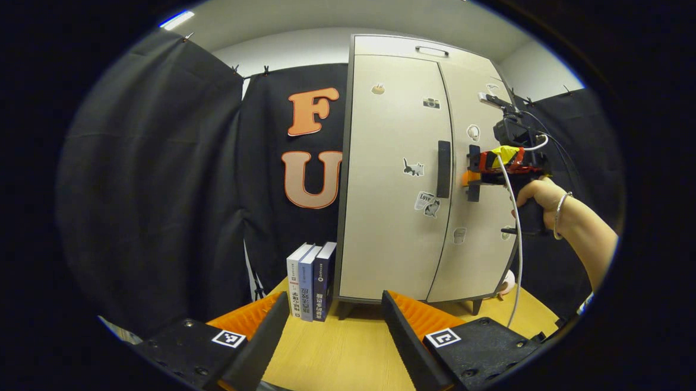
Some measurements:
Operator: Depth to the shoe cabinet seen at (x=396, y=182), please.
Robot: approximately 42.8 centimeters
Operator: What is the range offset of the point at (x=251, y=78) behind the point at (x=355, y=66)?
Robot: approximately 44.1 centimeters
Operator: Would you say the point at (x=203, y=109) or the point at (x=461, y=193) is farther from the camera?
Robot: the point at (x=203, y=109)
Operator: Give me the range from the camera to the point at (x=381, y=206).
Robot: approximately 43.8 centimeters
